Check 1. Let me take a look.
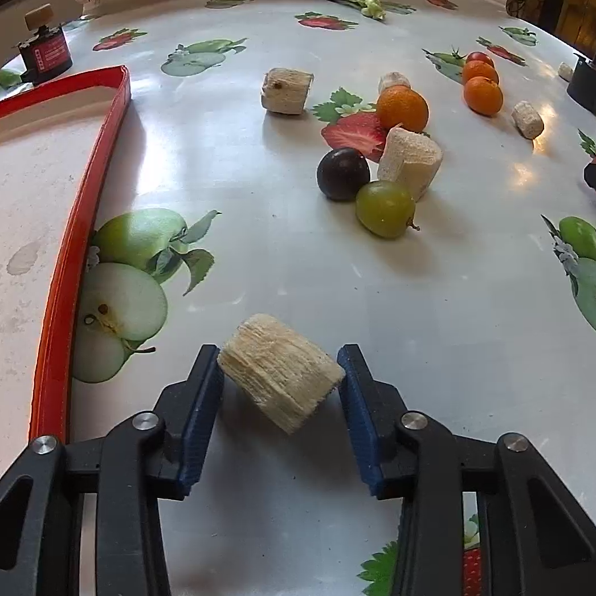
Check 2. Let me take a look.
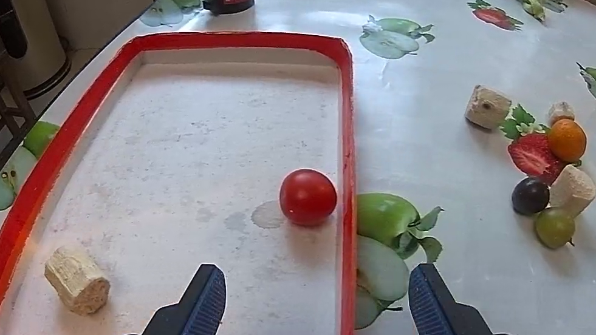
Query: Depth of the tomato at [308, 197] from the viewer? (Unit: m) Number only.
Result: 0.205
